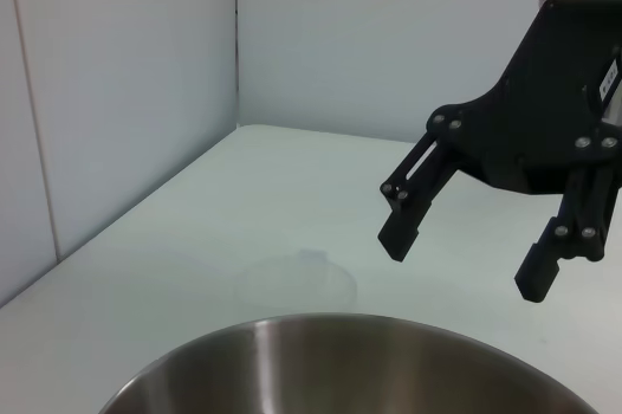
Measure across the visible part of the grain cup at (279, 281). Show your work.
Physical span ≈ 9.2 cm
Endpoints: (237, 284), (354, 278)
Span in pixels = √((354 - 237)² + (284 - 278)²) = 117 px
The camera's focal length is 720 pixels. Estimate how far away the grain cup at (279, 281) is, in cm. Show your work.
Distance = focal length × physical span / span in pixels = 720 × 9.2 / 117 = 56.6 cm
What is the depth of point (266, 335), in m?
0.37
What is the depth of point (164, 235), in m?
0.64
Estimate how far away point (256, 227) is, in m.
0.65
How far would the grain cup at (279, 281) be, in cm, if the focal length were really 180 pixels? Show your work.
Distance = focal length × physical span / span in pixels = 180 × 9.2 / 117 = 14.2 cm
